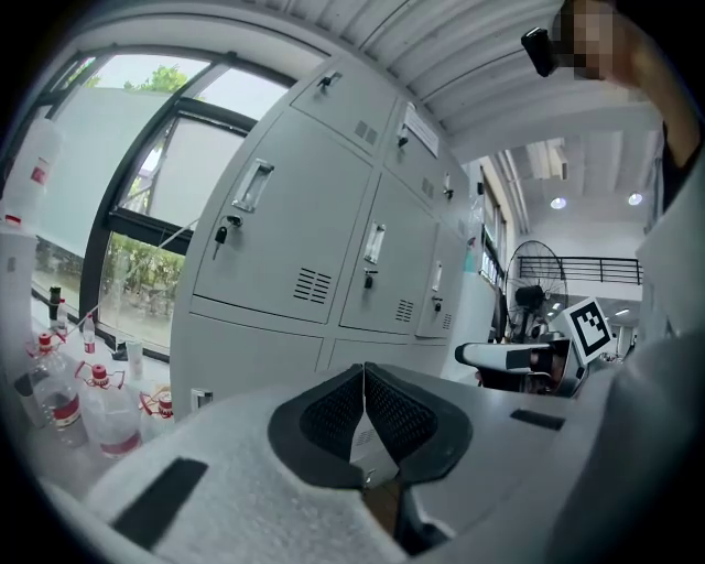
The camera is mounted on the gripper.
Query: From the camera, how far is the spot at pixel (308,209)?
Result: 31.4 cm
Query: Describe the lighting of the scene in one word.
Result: Bright
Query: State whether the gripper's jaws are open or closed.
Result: The gripper is closed or nearly closed, with its jaw tips touching.
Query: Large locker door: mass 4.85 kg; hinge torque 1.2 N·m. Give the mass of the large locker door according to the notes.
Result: The large locker door has a mass of 4.85 kg.
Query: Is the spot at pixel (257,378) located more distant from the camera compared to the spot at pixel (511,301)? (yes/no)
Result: no
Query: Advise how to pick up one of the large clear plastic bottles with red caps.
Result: Lift it by its red carry handle.
